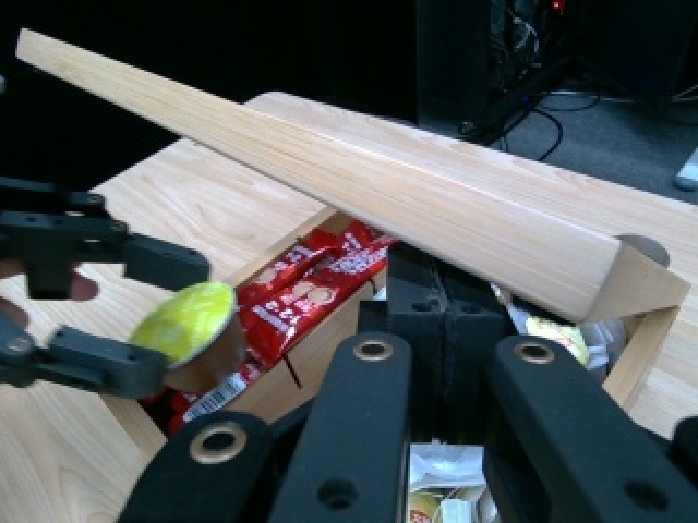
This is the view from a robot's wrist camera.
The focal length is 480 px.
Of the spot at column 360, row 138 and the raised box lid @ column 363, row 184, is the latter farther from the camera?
no

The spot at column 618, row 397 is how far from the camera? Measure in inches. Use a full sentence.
The spot at column 618, row 397 appears at a camera distance of 8.1 inches.

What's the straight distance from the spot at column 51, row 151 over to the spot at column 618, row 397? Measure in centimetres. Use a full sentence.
The Euclidean distance from the spot at column 51, row 151 to the spot at column 618, row 397 measures 107.6 centimetres.

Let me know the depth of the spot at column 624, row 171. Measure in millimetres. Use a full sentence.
The spot at column 624, row 171 sits 1409 millimetres from the camera.

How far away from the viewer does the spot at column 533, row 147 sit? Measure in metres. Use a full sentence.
Measured from the camera, the spot at column 533, row 147 is 1.586 metres away.

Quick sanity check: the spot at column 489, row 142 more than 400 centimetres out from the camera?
no

